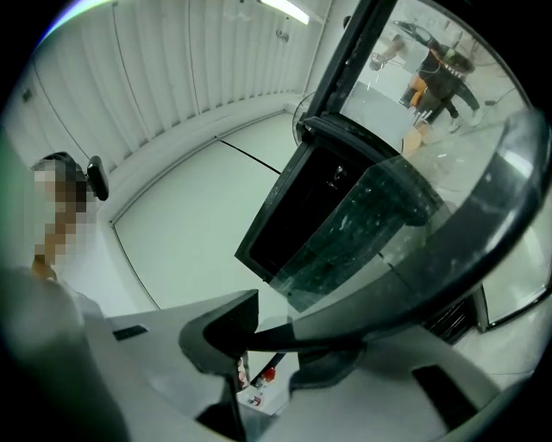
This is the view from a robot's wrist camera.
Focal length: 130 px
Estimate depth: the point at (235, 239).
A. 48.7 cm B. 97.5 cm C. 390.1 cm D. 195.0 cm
B. 97.5 cm
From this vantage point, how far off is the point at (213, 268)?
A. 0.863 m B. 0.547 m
A. 0.863 m
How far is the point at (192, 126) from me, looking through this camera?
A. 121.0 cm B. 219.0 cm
A. 121.0 cm
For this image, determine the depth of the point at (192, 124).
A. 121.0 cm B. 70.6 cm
A. 121.0 cm
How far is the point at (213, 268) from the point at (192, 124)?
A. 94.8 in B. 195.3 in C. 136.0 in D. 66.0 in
D. 66.0 in
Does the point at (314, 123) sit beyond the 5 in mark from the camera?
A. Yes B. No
A. Yes
